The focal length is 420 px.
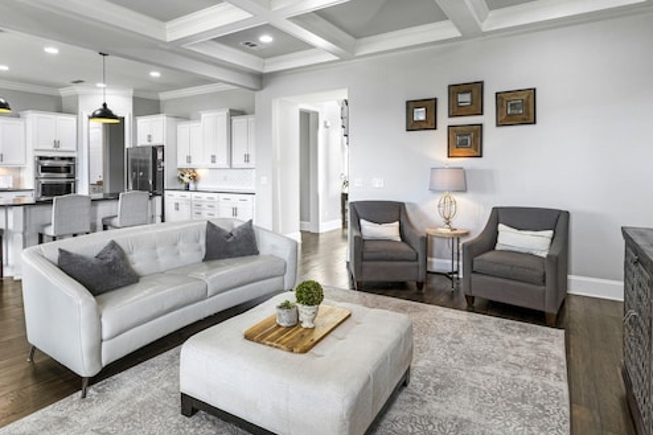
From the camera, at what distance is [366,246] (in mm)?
4606

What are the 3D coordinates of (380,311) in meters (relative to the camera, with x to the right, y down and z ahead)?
(0.32, 0.58, 2.64)

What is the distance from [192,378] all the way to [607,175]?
170 inches

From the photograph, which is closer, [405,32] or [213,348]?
[213,348]

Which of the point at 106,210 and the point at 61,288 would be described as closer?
the point at 61,288

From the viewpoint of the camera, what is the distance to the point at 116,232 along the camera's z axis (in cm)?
336

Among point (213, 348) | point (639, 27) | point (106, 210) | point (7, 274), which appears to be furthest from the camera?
point (106, 210)

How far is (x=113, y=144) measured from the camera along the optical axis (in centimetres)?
845

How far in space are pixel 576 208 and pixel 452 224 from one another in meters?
1.27

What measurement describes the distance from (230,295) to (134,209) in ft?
9.28

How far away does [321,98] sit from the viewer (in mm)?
6500

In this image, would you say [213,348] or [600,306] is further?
[600,306]

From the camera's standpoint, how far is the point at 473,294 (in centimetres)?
402

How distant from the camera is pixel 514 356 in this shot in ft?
9.95

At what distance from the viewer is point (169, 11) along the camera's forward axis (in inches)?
164

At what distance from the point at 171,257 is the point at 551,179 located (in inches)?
156

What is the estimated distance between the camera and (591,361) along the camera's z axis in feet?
9.89

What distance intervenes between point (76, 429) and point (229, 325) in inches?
34.9

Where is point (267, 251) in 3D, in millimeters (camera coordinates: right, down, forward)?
(-595, 339, 4170)

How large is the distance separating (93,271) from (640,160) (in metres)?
4.91

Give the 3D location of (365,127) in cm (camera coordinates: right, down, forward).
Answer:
(52, -123, 566)

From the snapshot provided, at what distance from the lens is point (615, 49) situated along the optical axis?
13.7 feet

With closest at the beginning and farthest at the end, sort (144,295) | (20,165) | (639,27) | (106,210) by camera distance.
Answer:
(144,295) < (639,27) < (106,210) < (20,165)
